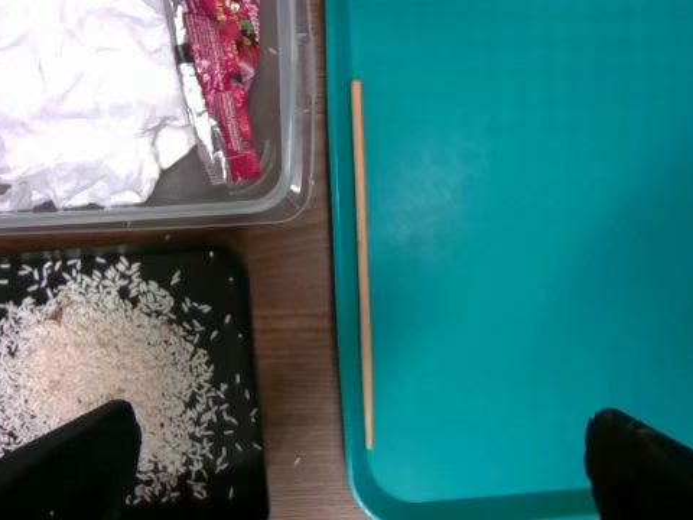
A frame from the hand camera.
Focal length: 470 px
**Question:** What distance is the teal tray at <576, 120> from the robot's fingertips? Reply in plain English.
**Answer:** Distance from the fingertips to the teal tray at <576, 120>: 28.6 centimetres.

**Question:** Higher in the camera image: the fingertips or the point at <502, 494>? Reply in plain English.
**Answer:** In the camera image, the fingertips appear higher than the point at <502, 494>.

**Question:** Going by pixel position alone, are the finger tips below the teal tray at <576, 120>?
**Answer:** Yes.

